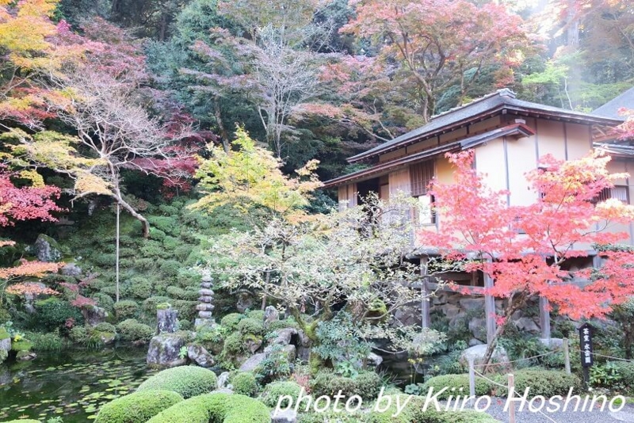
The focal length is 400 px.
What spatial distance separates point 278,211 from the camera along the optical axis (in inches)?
520

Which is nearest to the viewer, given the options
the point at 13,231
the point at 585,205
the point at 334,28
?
the point at 585,205

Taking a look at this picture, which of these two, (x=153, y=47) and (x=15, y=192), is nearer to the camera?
(x=15, y=192)

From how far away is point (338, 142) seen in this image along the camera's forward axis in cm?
2014

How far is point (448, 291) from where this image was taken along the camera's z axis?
11734mm

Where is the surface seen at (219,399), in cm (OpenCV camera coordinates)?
(-139, 270, 570)

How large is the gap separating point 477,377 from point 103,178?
14.9 meters

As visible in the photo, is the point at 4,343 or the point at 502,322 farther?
the point at 4,343

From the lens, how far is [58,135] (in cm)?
1378

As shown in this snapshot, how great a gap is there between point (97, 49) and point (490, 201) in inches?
573

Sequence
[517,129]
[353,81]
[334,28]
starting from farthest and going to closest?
[334,28] > [353,81] > [517,129]

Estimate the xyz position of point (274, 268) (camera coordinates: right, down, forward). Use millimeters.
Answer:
(-884, 1198, 8273)

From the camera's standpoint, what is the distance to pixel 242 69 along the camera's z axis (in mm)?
18922

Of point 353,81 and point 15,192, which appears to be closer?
point 15,192

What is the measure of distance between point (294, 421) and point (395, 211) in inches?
274

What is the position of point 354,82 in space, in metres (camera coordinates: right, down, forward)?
(1.76, -6.01, 18.52)

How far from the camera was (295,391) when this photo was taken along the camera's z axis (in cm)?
678

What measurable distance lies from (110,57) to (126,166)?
4.58 metres

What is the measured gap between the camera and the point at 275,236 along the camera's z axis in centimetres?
828

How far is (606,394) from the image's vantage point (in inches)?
272

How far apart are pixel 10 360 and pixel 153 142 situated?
8210 millimetres

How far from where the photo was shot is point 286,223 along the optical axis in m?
11.5

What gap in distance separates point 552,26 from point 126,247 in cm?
2761
